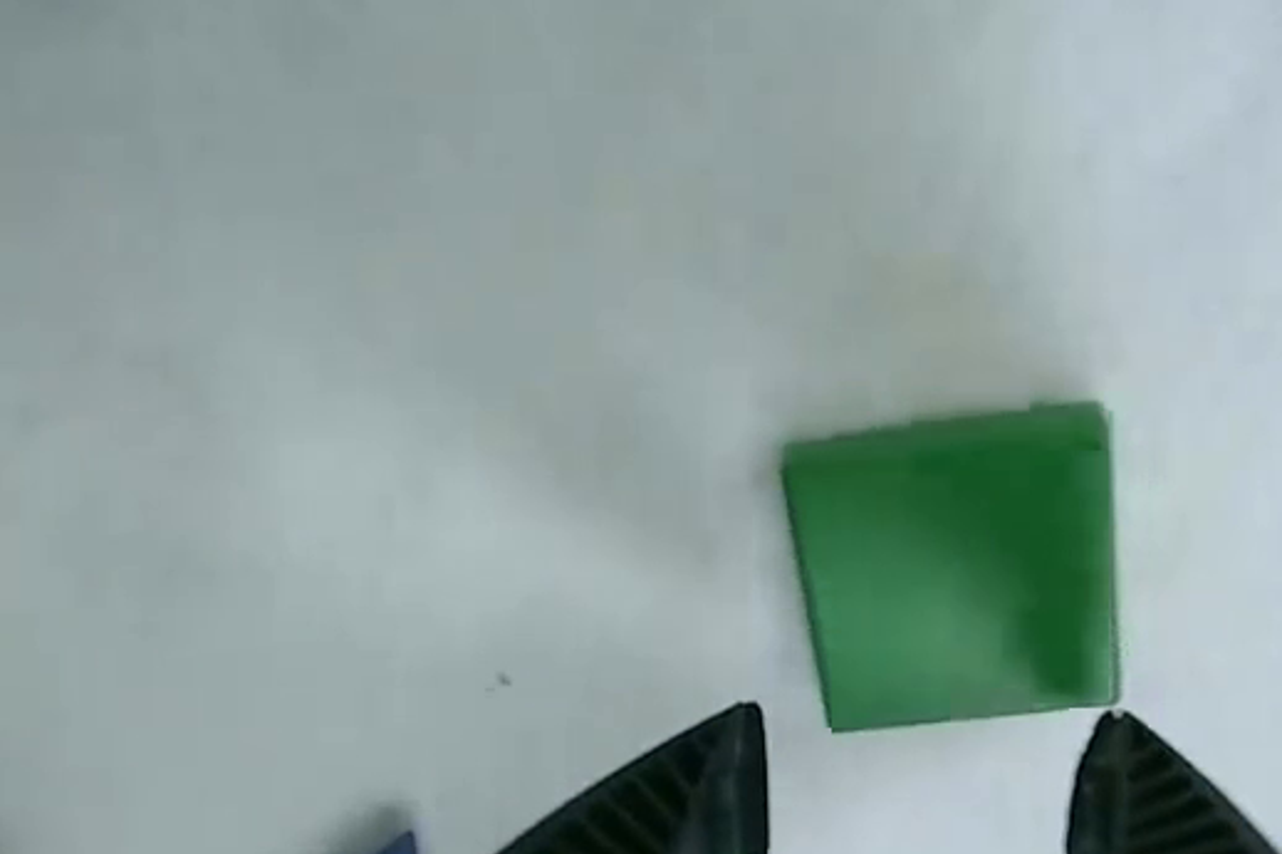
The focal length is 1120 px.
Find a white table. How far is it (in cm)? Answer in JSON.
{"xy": [372, 273], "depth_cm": 12.9}
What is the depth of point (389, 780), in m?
0.160
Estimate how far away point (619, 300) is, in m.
0.131
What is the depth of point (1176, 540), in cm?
14.5
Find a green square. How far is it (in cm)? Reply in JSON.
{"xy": [954, 565], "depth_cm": 13.7}
